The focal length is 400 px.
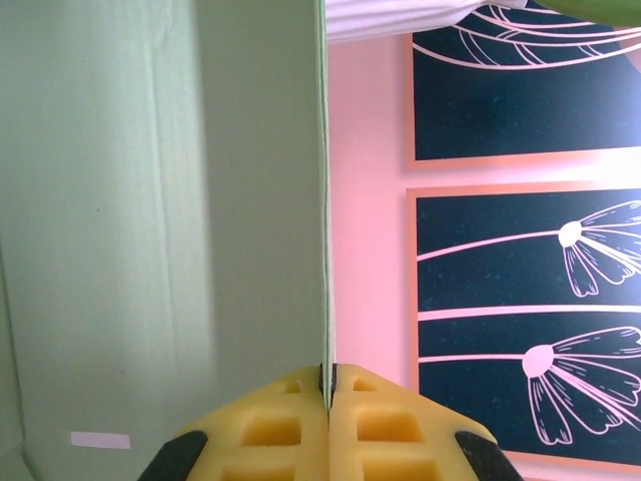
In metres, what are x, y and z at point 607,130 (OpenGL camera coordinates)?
(0.303, 0.120, -0.413)

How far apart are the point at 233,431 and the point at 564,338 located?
1.589ft

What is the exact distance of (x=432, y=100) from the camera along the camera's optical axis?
45.2 cm

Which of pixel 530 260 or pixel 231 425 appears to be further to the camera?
pixel 530 260

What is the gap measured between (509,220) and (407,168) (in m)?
0.130

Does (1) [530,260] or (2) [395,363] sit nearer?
(1) [530,260]

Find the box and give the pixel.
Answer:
(150, 220)

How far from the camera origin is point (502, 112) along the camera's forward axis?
0.436 metres

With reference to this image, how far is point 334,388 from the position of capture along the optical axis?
7.8cm

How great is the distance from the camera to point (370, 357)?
50.1cm

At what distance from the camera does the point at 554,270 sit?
0.439m

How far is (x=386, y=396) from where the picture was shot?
0.243ft

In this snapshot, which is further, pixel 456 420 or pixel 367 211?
pixel 367 211

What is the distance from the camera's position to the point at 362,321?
0.498 meters

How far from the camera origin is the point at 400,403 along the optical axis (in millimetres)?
72

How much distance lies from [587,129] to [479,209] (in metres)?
0.136

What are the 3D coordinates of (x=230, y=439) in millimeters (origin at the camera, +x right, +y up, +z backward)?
(-14, -31, -62)

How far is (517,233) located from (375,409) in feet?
1.421
